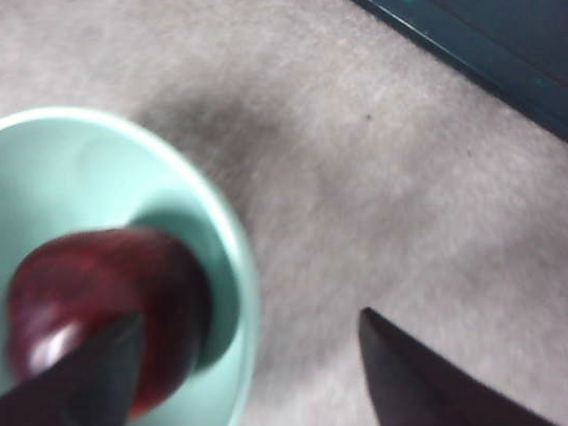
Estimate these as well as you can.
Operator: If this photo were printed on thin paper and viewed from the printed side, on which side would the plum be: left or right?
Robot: left
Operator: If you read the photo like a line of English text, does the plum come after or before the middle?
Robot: before
